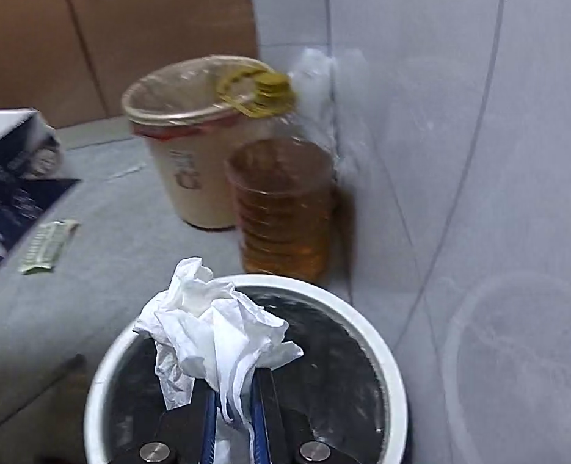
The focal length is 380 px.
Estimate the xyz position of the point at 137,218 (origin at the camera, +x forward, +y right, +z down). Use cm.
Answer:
(79.0, -32.5, -3.4)

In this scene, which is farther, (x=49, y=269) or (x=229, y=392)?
(x=49, y=269)

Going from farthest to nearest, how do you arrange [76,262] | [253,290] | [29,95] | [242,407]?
[29,95]
[76,262]
[253,290]
[242,407]

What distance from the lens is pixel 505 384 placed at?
0.14 metres

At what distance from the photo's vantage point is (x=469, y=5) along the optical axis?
0.512 ft

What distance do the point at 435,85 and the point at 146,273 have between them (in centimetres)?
61.1

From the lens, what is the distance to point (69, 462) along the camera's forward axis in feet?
1.33

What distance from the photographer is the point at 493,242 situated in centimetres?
16.9

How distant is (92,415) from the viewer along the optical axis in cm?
24.1

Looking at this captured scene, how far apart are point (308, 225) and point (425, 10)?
0.37 metres

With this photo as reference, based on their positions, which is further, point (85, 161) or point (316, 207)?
point (85, 161)

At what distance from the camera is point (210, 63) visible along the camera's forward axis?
70.9 cm

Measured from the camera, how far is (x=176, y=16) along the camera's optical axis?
2.599ft

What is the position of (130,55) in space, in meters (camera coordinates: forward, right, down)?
(0.852, -0.382, -0.478)

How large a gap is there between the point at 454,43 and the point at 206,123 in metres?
0.42

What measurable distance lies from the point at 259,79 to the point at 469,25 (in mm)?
318

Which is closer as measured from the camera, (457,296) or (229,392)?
(229,392)

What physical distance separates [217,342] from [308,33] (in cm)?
72.9

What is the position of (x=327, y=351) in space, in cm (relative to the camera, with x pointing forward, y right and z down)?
(33.6, 4.1, 11.0)

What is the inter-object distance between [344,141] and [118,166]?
62.9 cm

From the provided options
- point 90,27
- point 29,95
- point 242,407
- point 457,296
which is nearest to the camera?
point 242,407

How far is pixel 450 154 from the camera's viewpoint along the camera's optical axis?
0.22 m

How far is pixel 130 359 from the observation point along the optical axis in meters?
0.29
